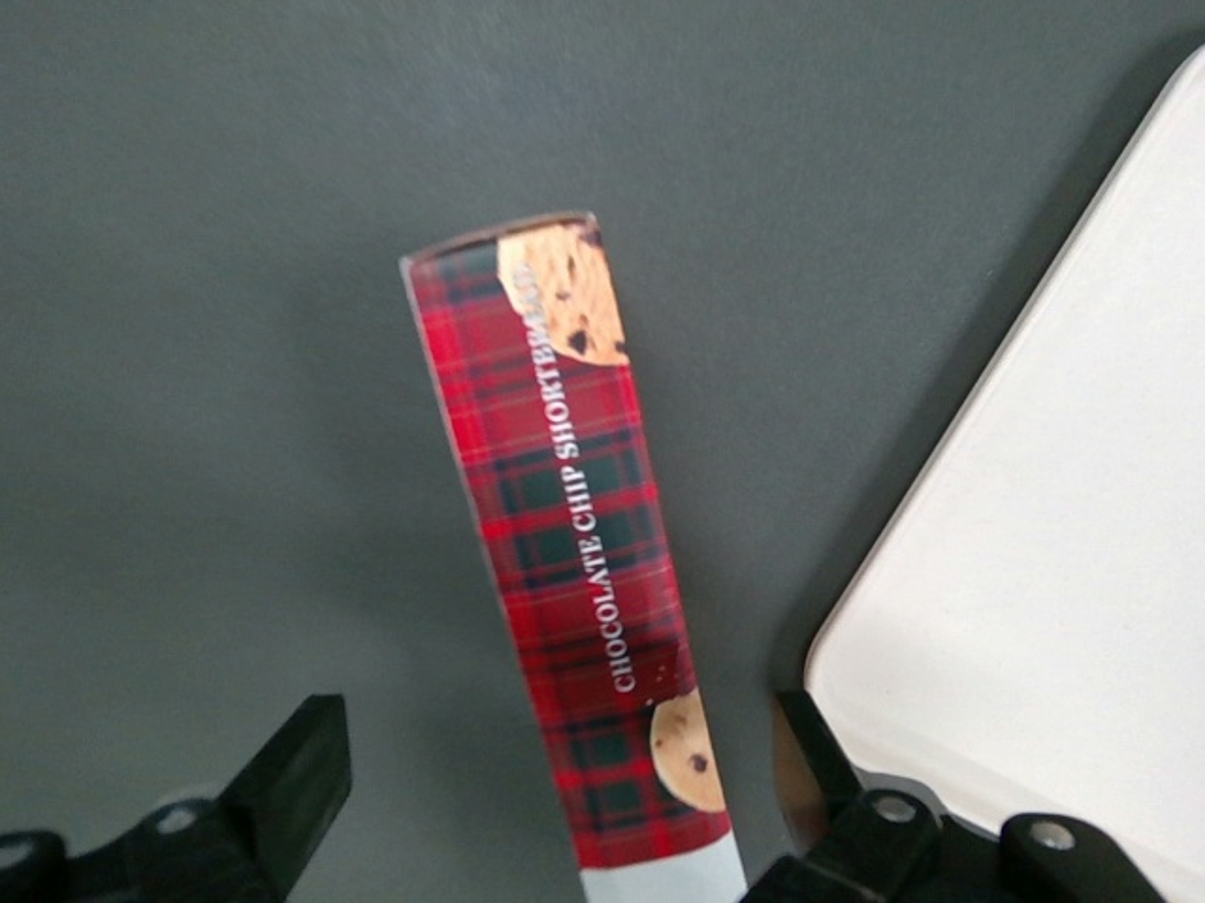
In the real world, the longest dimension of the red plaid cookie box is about 143 mm.
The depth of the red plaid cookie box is 143 mm.
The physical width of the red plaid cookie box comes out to 37 mm.
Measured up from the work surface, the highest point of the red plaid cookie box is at 88 mm.
